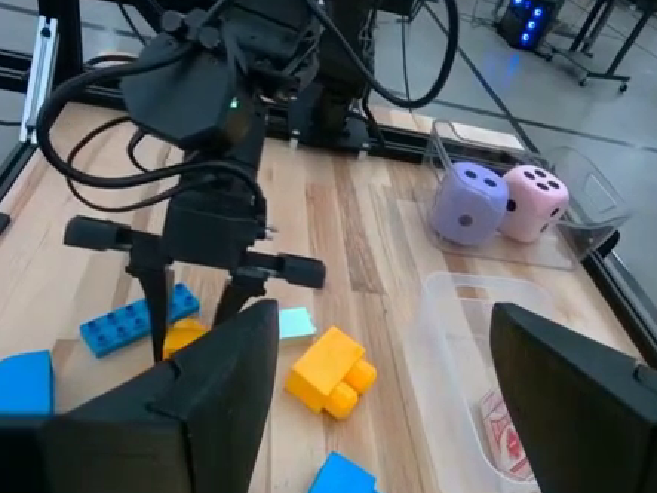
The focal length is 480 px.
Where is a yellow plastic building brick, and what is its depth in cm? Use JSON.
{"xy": [332, 376], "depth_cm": 40.1}
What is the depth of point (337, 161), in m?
0.718
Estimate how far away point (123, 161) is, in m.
0.583
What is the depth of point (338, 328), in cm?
48.0
